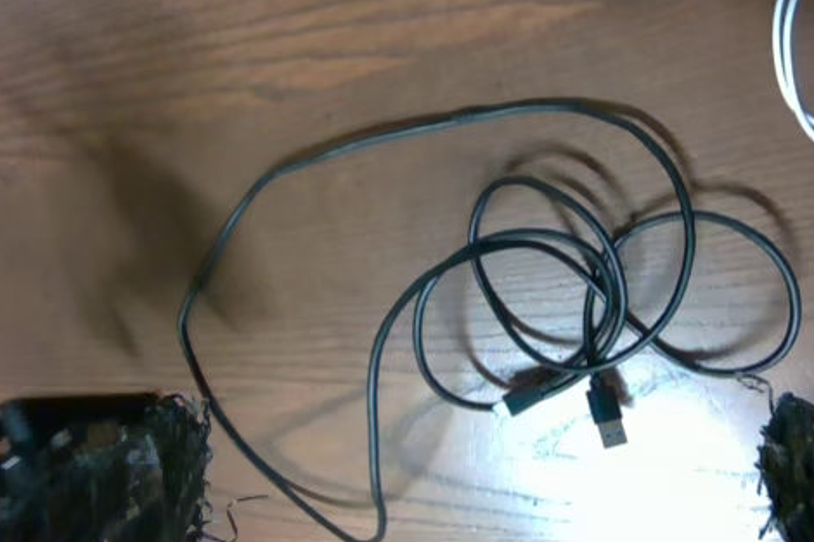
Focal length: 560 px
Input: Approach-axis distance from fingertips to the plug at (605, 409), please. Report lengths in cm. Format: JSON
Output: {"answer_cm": 16.2}
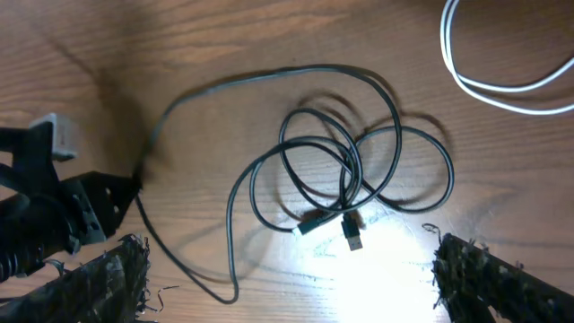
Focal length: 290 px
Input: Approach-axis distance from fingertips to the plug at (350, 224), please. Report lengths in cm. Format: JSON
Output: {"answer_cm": 16.5}
